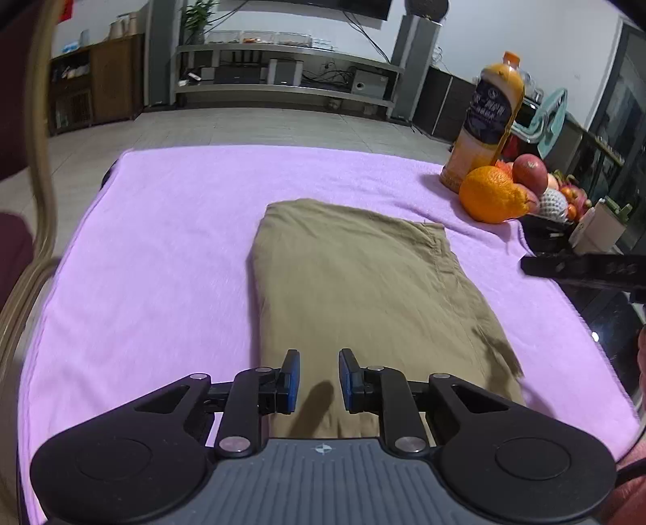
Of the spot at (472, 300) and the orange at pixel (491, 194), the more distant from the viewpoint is the orange at pixel (491, 194).
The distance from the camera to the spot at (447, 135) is 202.8 centimeters.
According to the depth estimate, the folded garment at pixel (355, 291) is 24.5 centimeters from the camera.
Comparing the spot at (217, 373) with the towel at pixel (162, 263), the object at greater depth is the towel at pixel (162, 263).
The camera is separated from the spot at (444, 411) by 7.6 centimeters.
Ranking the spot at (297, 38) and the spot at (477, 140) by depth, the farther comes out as the spot at (297, 38).
